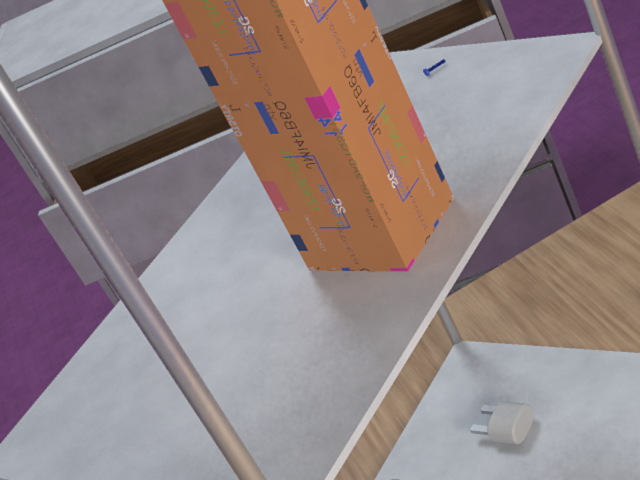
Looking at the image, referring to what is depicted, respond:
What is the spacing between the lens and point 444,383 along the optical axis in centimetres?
112.7

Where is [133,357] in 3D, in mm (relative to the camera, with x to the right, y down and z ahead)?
(-114, 72, 781)

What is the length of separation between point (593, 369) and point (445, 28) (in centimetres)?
122.7

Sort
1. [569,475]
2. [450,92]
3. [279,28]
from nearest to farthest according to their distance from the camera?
[279,28] < [450,92] < [569,475]

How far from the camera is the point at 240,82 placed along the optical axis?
0.689 metres

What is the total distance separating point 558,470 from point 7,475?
44.8 centimetres

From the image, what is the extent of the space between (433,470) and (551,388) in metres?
0.121

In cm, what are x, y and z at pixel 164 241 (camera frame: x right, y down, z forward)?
(-24.9, 0.2, 203.9)

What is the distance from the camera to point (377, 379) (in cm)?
66.7

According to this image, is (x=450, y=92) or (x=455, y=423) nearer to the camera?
(x=450, y=92)

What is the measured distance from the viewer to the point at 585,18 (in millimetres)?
3169

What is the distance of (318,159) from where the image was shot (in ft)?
2.301

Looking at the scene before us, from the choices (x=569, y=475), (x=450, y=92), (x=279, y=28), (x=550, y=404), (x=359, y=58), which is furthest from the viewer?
(x=550, y=404)

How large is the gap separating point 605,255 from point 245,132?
56.4 centimetres

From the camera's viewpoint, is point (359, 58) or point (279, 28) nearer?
point (279, 28)

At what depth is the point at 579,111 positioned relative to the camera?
284.4 cm

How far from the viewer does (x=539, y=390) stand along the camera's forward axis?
1.070 m

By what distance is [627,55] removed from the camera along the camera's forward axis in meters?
2.947

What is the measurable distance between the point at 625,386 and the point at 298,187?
0.428 meters

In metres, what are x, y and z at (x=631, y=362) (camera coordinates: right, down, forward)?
(0.257, 0.101, 1.050)

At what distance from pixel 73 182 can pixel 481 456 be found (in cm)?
62.4

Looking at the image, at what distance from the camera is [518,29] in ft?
10.731
